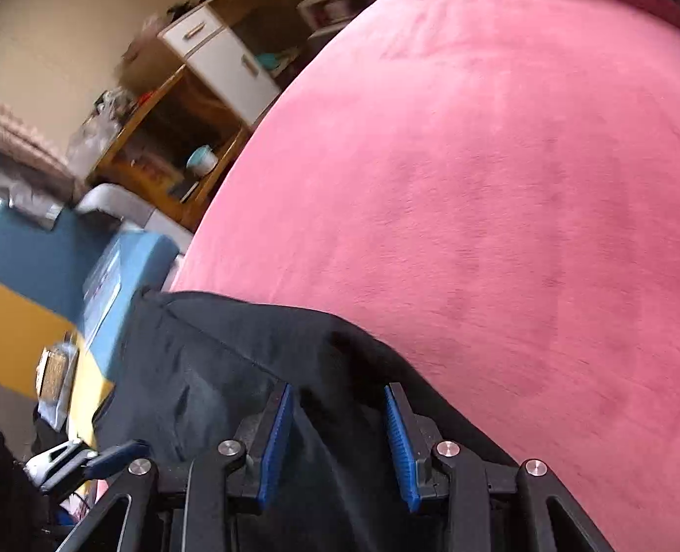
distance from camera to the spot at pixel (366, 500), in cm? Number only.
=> 10.5
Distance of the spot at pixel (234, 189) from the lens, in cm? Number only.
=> 30.1
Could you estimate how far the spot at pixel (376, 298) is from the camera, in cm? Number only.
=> 16.7
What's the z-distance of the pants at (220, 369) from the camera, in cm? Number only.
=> 16.8
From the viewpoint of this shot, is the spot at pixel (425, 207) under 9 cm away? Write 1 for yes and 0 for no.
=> 0
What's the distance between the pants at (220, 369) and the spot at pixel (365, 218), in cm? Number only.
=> 13.3
